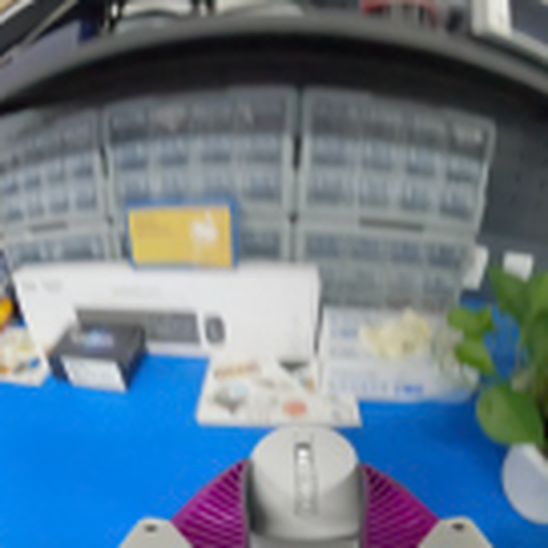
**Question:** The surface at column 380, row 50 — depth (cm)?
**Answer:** approximately 35.0 cm

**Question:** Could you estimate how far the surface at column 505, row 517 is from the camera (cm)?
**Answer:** approximately 25.1 cm

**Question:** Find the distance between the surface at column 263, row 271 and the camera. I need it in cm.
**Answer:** approximately 47.6 cm

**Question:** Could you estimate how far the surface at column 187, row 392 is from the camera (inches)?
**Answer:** approximately 17.8 in

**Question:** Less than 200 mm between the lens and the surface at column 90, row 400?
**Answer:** no

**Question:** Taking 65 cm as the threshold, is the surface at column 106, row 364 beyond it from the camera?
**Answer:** no

